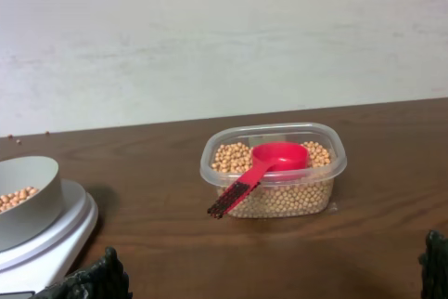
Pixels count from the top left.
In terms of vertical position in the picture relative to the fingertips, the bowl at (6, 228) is further up.
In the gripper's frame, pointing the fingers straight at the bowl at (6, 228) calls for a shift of 237 millimeters left and 94 millimeters down.
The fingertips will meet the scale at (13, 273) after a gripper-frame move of 240 millimeters left, 139 millimeters down and 141 millimeters forward.
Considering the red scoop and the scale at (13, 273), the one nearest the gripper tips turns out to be the red scoop.
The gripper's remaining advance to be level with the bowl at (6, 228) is 150 millimeters.
